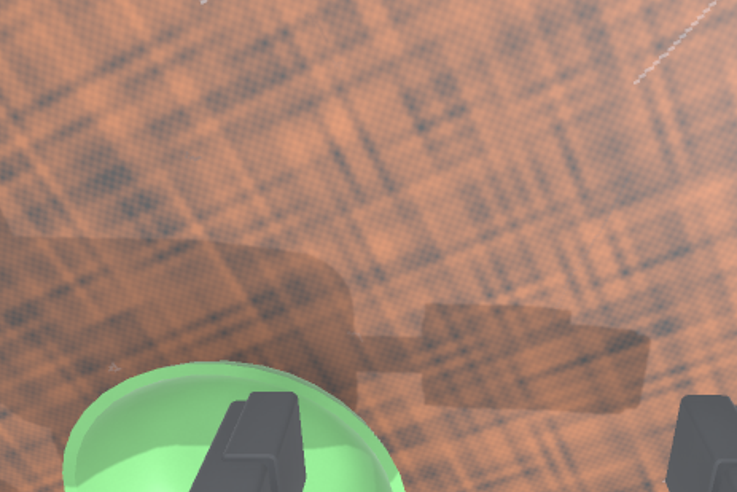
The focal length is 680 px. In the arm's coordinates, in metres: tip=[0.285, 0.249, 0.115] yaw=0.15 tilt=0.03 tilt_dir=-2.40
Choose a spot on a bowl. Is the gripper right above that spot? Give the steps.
Bowl: at (166, 446)
Where the gripper would land: (483, 373)
Gap right in the picture ≈ -0.083 m
Gap up in the picture ≈ -0.023 m
Picture right, in the arm's axes = (cos(yaw), sin(yaw)) = (cos(0.15), sin(0.15)) = (0.989, 0.149)
Picture up, in the arm's axes = (-sin(yaw), cos(yaw)) = (-0.149, 0.989)
Move = gap right × picture right + gap up × picture up = -0.083 × (0.989, 0.149) + (-0.023) × (-0.149, 0.989) = (-0.079, -0.035) m
New position = tip + move = (0.285, 0.249) + (-0.079, -0.035) = (0.206, 0.214) m
Distance to move = √((-0.079)² + (-0.035)²) = 0.086 m
Lined up (within 0.02 m)? 0.086 ≥ 0.02, so no
